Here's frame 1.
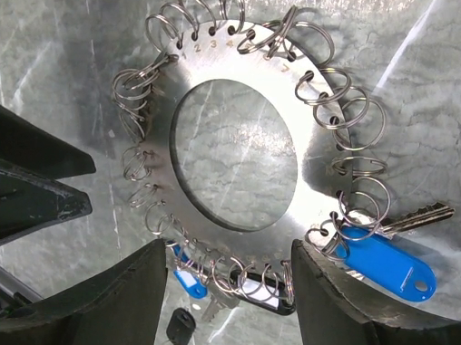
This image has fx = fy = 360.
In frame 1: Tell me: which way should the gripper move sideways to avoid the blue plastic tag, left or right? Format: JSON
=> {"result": "left"}
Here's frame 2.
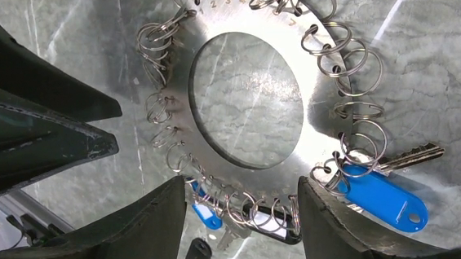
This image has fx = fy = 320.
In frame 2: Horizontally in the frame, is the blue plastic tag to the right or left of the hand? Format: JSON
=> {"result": "right"}
